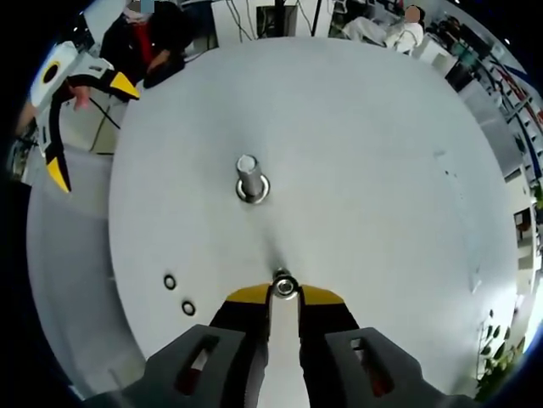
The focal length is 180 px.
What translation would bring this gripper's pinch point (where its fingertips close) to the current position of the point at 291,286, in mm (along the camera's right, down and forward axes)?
(6, -7, -6)

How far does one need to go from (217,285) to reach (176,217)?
9.3cm

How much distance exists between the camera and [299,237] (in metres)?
0.187

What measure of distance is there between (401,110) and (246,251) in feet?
1.207

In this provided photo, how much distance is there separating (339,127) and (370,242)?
161 mm

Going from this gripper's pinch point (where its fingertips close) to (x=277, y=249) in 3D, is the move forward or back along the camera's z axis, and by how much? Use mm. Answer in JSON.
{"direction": "forward", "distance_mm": 58}

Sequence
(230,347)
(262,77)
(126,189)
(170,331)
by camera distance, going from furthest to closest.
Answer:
1. (262,77)
2. (126,189)
3. (170,331)
4. (230,347)

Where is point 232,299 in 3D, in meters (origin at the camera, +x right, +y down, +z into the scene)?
(-0.023, 0.046, 0.081)

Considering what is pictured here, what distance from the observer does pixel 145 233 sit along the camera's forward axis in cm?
18.5

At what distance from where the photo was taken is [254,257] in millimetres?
181

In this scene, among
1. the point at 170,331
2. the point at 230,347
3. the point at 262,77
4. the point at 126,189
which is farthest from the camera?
the point at 262,77

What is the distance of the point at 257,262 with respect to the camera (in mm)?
180

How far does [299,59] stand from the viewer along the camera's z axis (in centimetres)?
27.8

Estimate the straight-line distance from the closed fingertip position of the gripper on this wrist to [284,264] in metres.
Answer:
0.054

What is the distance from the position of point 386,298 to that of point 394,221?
97mm

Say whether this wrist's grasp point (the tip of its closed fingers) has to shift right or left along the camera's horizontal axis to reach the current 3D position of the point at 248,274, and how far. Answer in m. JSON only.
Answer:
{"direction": "left", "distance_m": 0.035}

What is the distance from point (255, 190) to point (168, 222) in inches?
4.63

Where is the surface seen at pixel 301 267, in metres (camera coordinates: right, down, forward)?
(0.025, 0.061, 0.179)

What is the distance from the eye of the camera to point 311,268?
179mm

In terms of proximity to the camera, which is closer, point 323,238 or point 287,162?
point 323,238

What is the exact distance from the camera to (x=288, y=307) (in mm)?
167

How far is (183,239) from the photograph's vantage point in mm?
184

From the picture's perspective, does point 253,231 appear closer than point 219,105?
Yes

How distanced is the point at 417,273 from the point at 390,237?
0.072 m

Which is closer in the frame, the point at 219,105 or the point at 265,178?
the point at 265,178

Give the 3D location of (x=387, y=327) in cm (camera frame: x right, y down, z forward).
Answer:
(13.8, 14.9, 15.7)

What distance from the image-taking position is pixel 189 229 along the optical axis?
18.8 cm
